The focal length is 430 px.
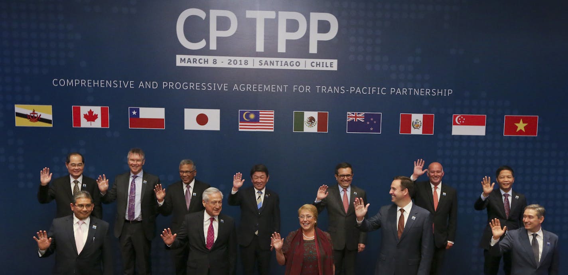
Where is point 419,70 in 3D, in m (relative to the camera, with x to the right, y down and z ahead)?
(2.01, -0.99, 6.30)

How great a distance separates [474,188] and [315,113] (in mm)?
2690

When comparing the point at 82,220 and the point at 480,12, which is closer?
the point at 82,220

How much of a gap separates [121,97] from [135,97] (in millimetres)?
197

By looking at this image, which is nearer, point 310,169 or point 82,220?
point 82,220

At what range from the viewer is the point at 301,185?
6.39 meters

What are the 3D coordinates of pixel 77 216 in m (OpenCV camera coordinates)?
(-2.12, 0.81, 4.38)

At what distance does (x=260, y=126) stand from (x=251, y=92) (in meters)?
0.51

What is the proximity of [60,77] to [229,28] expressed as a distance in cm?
251

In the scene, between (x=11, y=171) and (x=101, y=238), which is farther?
(x=11, y=171)

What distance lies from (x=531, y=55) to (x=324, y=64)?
312cm

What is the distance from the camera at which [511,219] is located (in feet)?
17.8

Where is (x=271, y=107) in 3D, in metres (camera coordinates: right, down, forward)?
(-0.19, -0.45, 6.28)

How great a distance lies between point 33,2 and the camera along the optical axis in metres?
5.99

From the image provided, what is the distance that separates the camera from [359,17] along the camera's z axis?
20.5 ft

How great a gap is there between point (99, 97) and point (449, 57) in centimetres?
513

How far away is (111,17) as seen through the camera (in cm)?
605

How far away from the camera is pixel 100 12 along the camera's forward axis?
6031 millimetres

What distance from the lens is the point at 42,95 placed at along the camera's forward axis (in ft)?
19.9

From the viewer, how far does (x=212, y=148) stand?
6273 mm

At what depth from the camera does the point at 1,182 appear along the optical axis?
615cm
